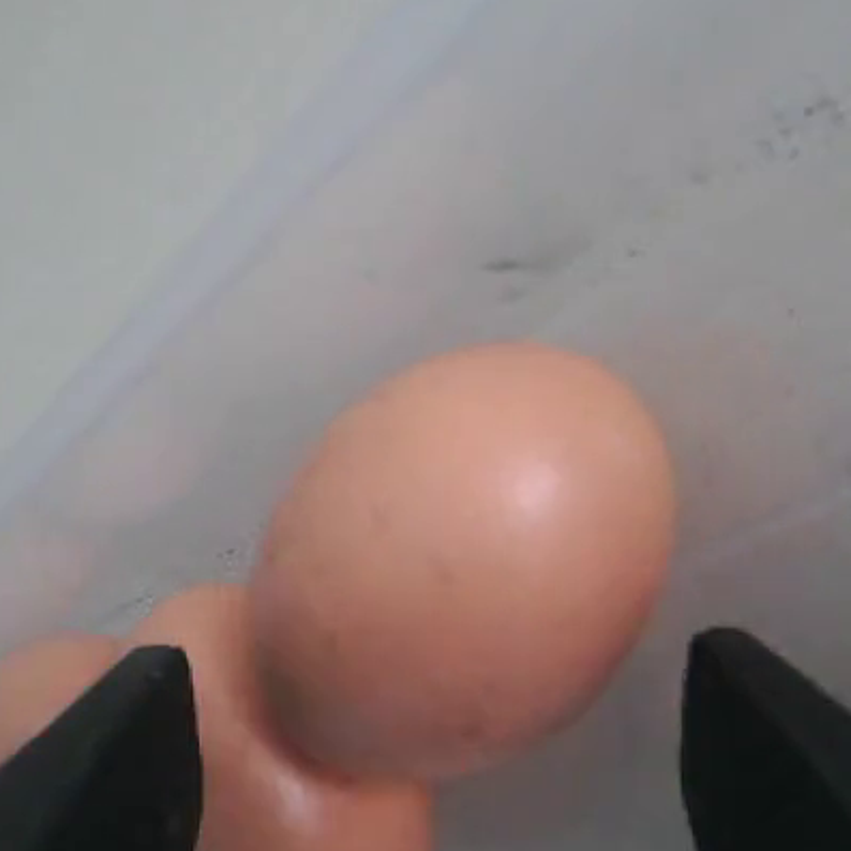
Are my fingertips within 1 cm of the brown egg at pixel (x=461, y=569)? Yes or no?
No.
